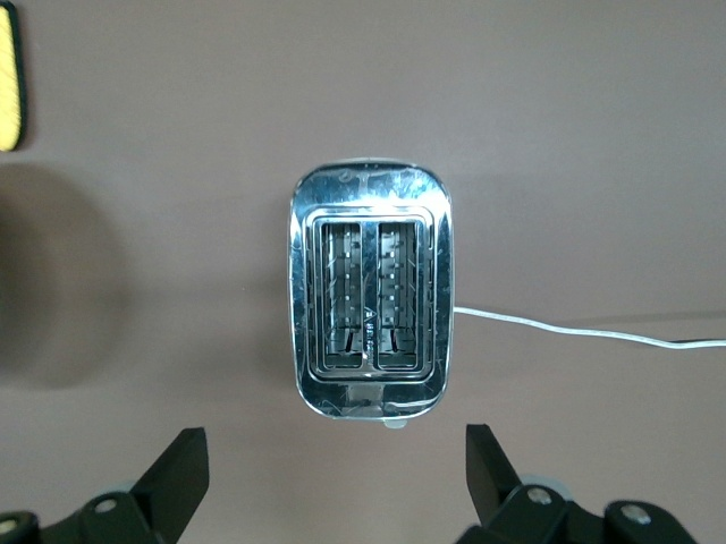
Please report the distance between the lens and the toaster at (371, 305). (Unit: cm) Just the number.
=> 41.2
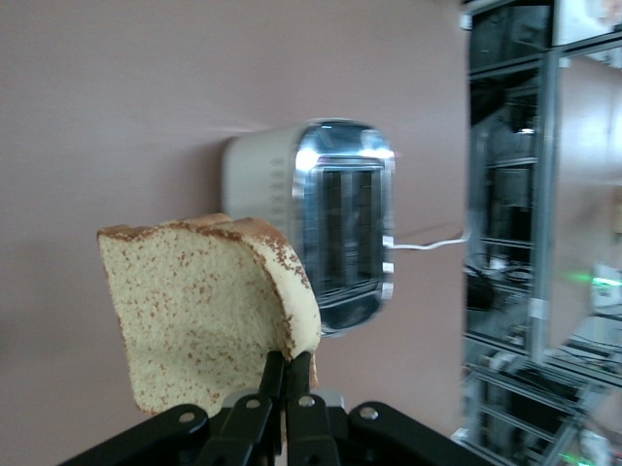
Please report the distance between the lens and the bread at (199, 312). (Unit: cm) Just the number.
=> 16.5
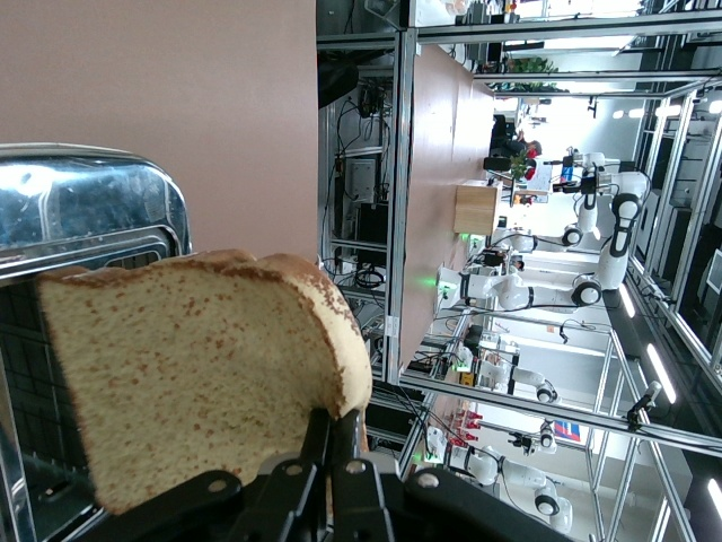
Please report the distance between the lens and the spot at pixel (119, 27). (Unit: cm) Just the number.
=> 40.0
